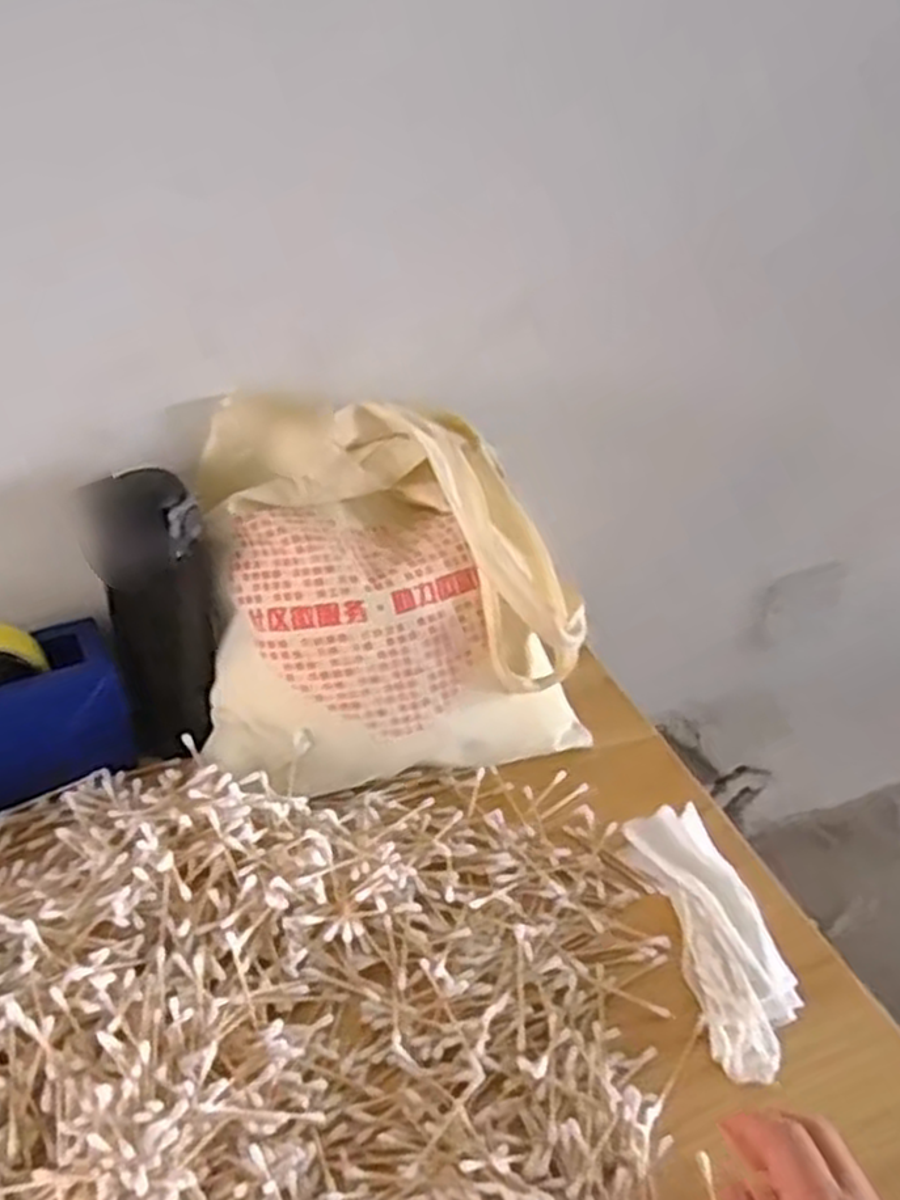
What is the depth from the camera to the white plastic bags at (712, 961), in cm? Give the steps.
Edges: (660, 806), (776, 1076)
True span across the line of sight ≈ 18.0 cm
Span in pixels = √((776 − 660)² + (1076 − 806)²) = 294 px
Focal length ≈ 1000 px
Depth = focal length × true span / span in pixels = 1000 × 18.0 / 294 = 61.2 cm
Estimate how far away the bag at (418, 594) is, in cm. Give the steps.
Edges: (353, 403), (353, 788)
True span across the line of sight ≈ 26.3 cm
Span in pixels = 788 − 403 = 385 px
Depth = focal length × true span / span in pixels = 1000 × 26.3 / 385 = 68.3 cm
